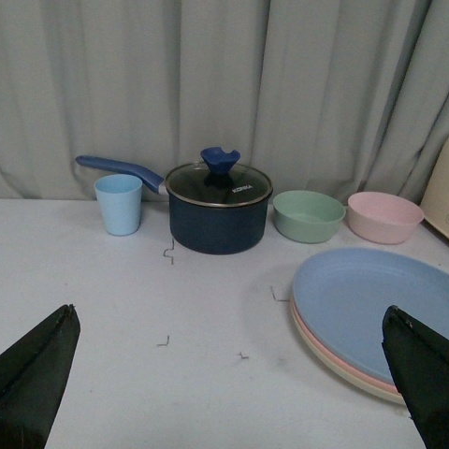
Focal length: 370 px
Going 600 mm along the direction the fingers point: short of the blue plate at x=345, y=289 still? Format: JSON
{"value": false}
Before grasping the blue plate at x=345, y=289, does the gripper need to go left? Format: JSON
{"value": false}
